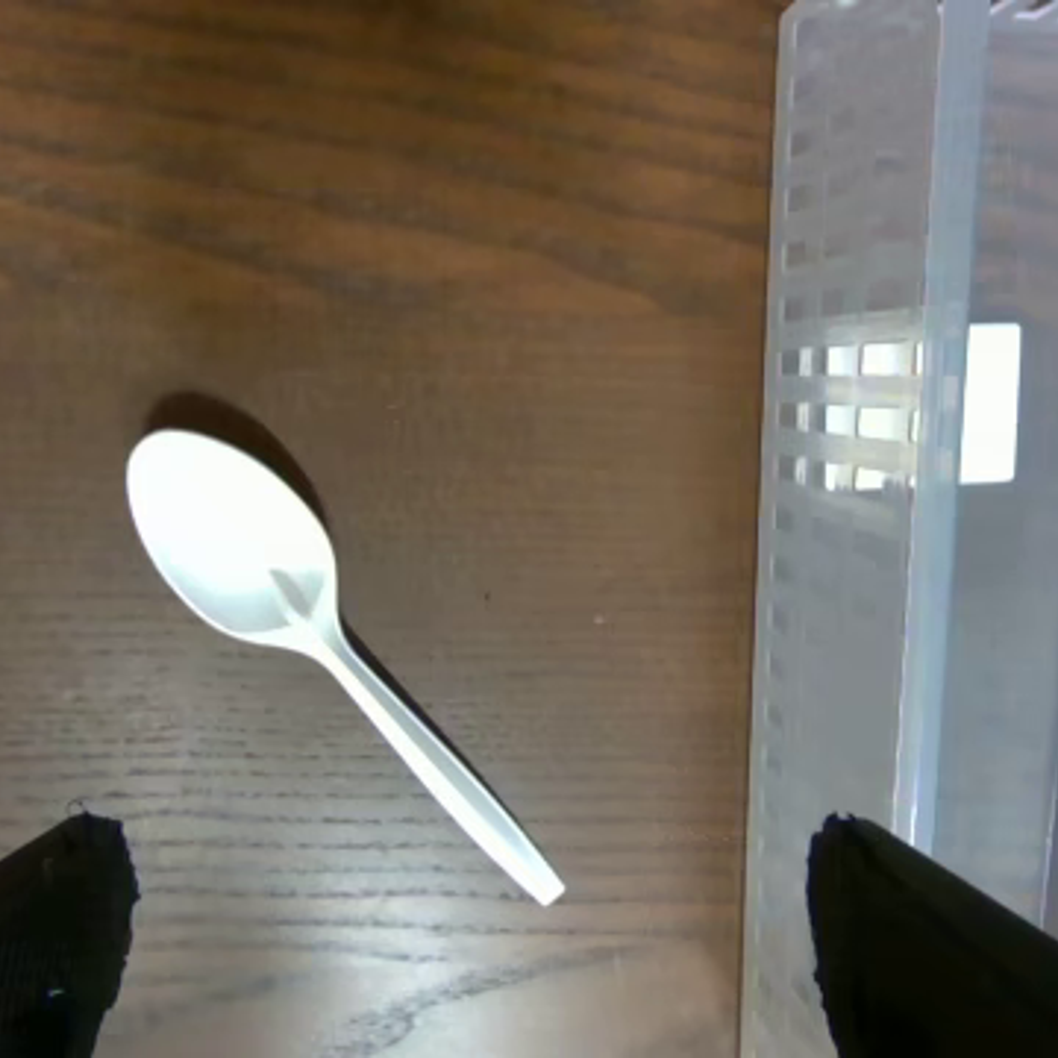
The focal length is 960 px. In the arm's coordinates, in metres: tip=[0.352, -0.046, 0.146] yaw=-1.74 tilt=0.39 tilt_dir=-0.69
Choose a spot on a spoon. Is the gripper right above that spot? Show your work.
Spoon: pixel (233, 533)
Spot straight below the gripper: (335, 590)
Offset right in the picture ≈ -0.025 m
Offset up in the picture ≈ 0.015 m
Picture right, in the arm's axes = (cos(yaw), sin(yaw)) = (cos(-1.74), sin(-1.74)) = (-0.168, -0.986)
Picture up, in the arm's axes = (-sin(yaw), cos(yaw)) = (0.986, -0.168)
Move = offset right · picture right + offset up · picture up = -0.025 · (-0.168, -0.986) + 0.015 · (0.986, -0.168) = (0.019, 0.022) m
New position = tip + move = (0.352, -0.046) + (0.019, 0.022) = (0.371, -0.024) m
Distance to move = √(0.019² + 0.022²) = 0.029 m
Lined up (within 0.02 m)? 0.029 ≥ 0.02, so no
